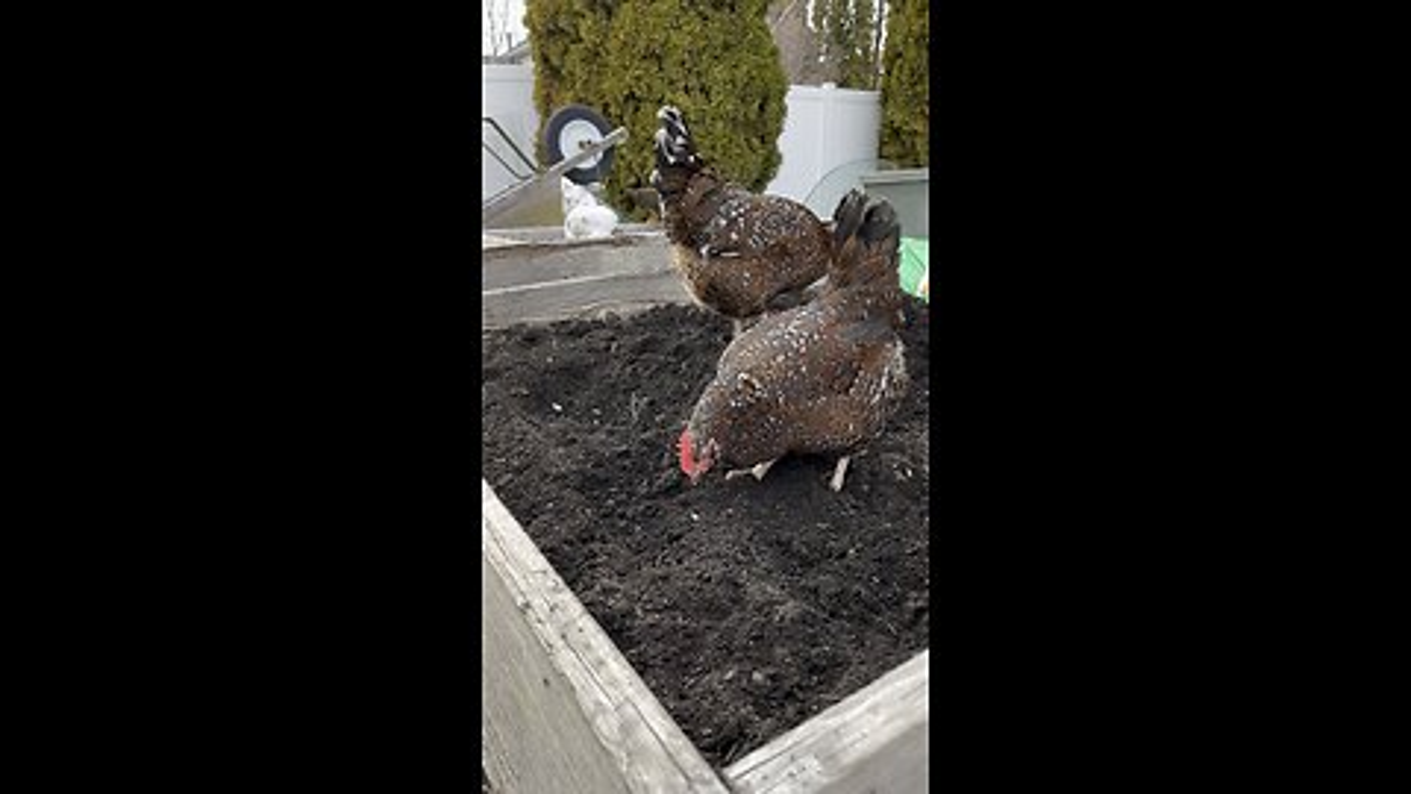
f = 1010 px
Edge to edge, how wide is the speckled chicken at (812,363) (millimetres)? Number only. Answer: 200
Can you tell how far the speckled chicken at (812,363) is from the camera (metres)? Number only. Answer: 1.245
